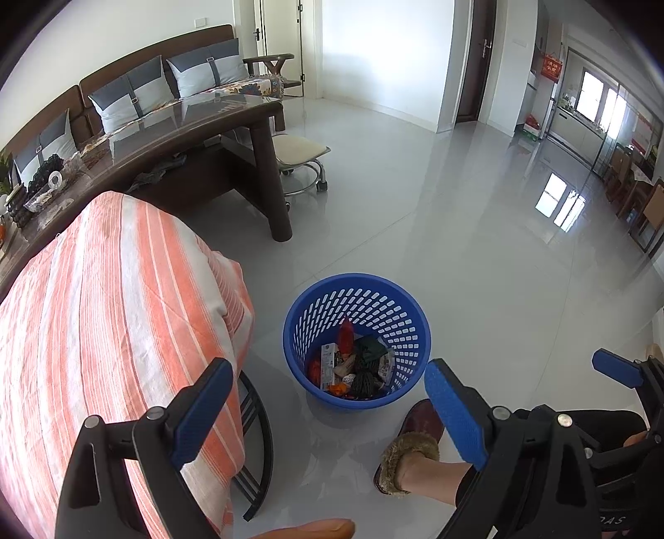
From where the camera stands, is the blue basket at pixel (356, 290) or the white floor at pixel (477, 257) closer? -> The blue basket
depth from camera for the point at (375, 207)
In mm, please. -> 1017 mm
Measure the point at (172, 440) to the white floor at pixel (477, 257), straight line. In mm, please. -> 1045 mm
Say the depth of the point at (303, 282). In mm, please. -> 786 mm
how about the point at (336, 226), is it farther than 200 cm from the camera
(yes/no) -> No
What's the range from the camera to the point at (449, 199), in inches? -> 42.8 in
